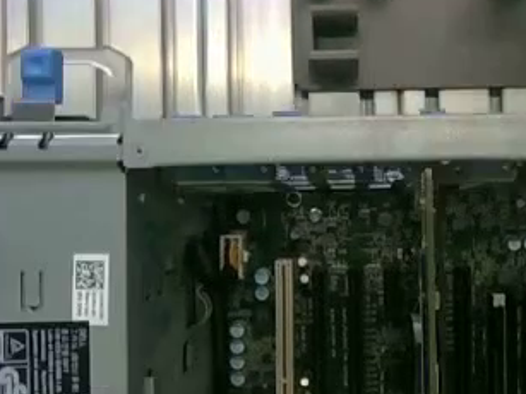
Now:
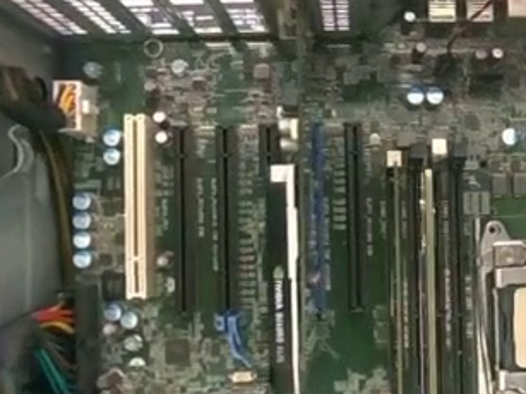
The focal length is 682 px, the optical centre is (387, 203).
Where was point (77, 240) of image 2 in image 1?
[233, 362]
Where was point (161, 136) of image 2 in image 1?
[305, 277]
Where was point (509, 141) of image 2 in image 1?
out of view
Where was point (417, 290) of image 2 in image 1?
out of view
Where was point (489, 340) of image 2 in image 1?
out of view
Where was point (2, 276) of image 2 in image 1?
out of view
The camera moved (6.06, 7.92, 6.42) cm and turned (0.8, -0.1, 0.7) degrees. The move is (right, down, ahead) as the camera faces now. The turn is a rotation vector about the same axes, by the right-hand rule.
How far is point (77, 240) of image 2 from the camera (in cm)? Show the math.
Match in image 1: (233, 362)
Lens distortion: small
With the camera's turn undone = (233, 362) rotated by (-0.8, 0.1, -0.7) degrees = (236, 374)
Disparity in x = 236 - 77 = 159 px
Pixels from centre = 236 - 387 = -151 px
Depth = (focal length · move right - pixels from centre · move ahead) / disparity = (682 · 6.06 - (-151) · 6.42) / 159 = (4132.92 - (-969.42)) / 159 = 5102.34 / 159 = 32.1 cm
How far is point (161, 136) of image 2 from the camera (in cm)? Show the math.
Match in image 1: (305, 277)
Lens distortion: small
With the camera's turn undone = (305, 277) rotated by (-0.8, 0.1, -0.7) degrees = (307, 288)
Disparity in y = 288 - 136 = 152 px
Pixels from centre = 288 - 203 = 85 px
Depth = (focal length · move down - pixels from centre · move ahead) / disparity = (682 · 7.92 - 85 · 6.42) / 152 = (5401.44 - 545.7) / 152 = 4855.74 / 152 = 31.9 cm
